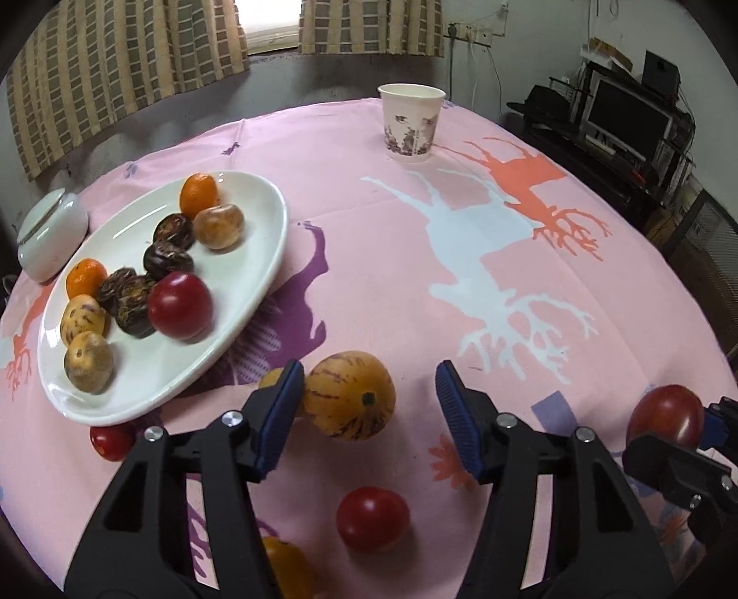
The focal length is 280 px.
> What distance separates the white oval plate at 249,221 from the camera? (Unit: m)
0.212 m
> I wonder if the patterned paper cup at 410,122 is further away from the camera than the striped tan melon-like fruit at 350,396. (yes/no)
yes
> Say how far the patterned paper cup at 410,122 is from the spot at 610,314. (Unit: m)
0.257 m
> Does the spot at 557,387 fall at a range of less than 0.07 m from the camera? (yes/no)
no
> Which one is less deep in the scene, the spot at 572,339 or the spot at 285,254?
the spot at 572,339
